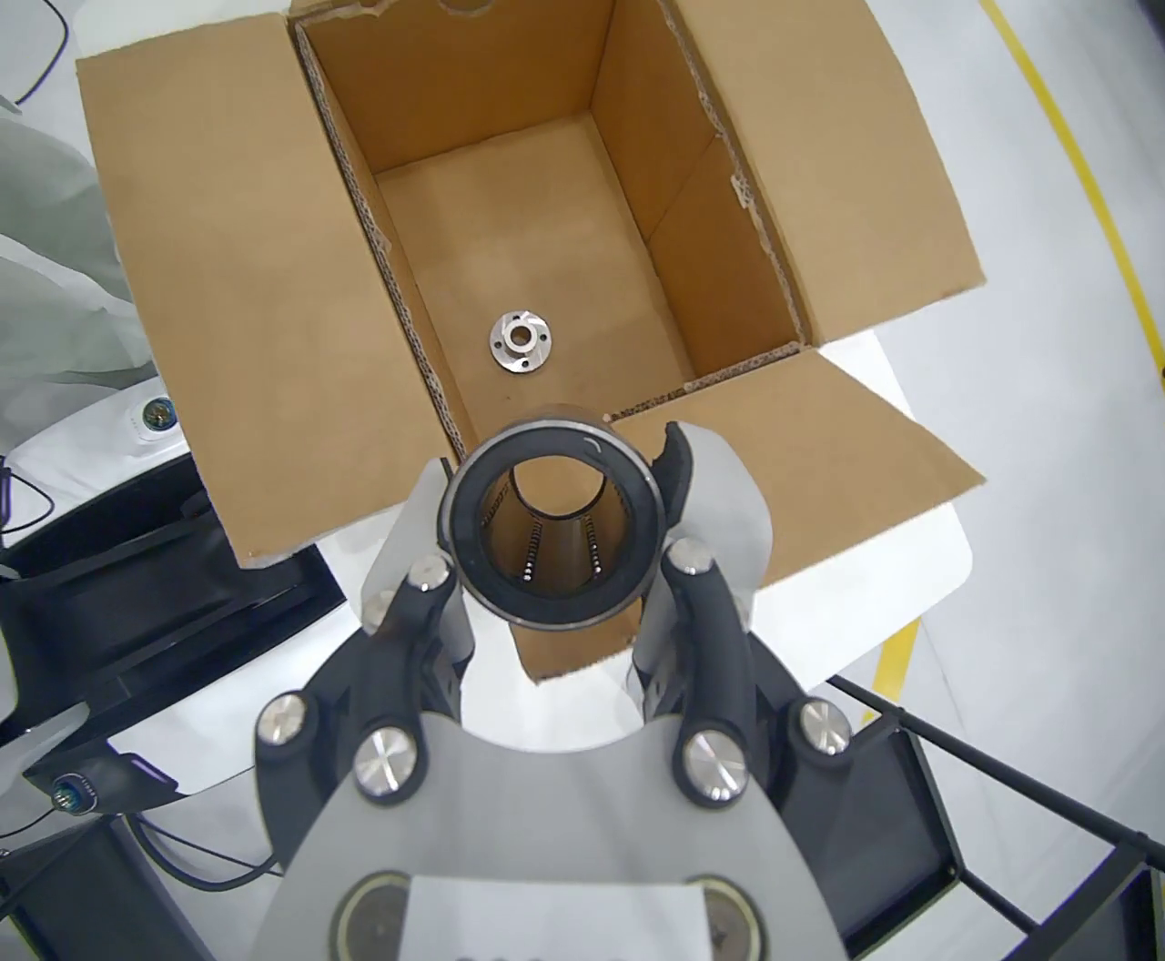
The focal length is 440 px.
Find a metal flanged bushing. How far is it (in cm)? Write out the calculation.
Location: (520, 338)
Endpoints: (490, 341), (552, 341)
Apparent size = 552 - 490 = 62 px
True size ~ 5.6 cm
Depth = focal length * true size / apparent size = 440 * 5.6 / 62 = 39.7 cm
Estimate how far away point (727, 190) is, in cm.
28.0
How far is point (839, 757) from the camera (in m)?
0.063
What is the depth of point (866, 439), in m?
0.213
